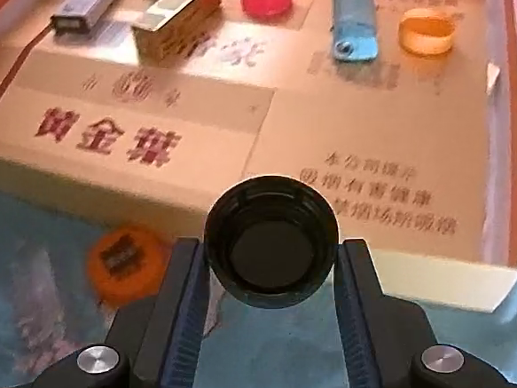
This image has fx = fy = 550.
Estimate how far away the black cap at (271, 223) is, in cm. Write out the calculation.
True size ~ 3.0 cm
Edges: (271, 176), (271, 309)
Size in pixels = 309 - 176 = 133 px
Depth = focal length * true size / size in pixels = 550 * 3.0 / 133 = 12.4 cm
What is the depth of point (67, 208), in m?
0.218
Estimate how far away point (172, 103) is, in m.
0.262
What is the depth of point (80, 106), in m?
0.266
